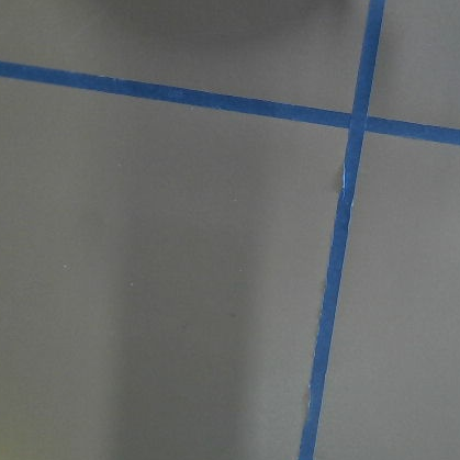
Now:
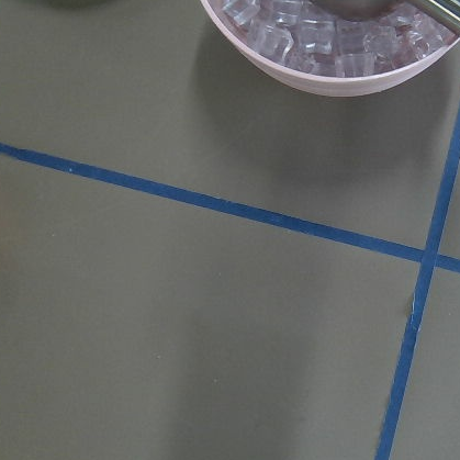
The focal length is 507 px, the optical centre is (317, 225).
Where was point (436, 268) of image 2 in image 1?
[366, 133]
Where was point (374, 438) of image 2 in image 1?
[314, 325]
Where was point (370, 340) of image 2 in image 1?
[299, 222]
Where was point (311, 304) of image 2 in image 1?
[228, 189]
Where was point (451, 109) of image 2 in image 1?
out of view
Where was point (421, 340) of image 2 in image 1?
[355, 216]
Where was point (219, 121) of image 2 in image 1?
out of view
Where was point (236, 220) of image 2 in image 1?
[129, 100]
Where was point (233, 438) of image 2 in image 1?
[161, 342]
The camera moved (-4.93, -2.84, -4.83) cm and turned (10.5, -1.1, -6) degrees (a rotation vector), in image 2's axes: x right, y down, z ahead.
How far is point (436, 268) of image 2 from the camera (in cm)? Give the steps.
Same point in image 1: (366, 133)
Lens distortion: small
Corrected for the turn = (366, 133) rotated by (-10.5, 1.1, 6) degrees = (379, 233)
Parallax in x = 379 - 436 = -57 px
Pixels from centre = 379 - 317 = 62 px
Depth = (focal length · move right - pixels from centre · move ahead) / parallax = (507 · (-4.93) - 62 · (-4.83)) / (-57) = (-2499.51 - (-299.46)) / (-57) = -2200.05 / (-57) = 38.6 cm
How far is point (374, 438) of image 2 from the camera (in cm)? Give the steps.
Same point in image 1: (314, 325)
Lens distortion: small
Corrected for the turn = (314, 325) rotated by (-10.5, 1.1, 6) degrees = (308, 426)
Parallax in x = 308 - 374 = -66 px
Pixels from centre = 308 - 317 = -9 px
Depth = (focal length · move right - pixels from centre · move ahead) / parallax = (507 · (-4.93) - (-9) · (-4.83)) / (-66) = (-2499.51 - 43.47) / (-66) = -2542.98 / (-66) = 38.5 cm
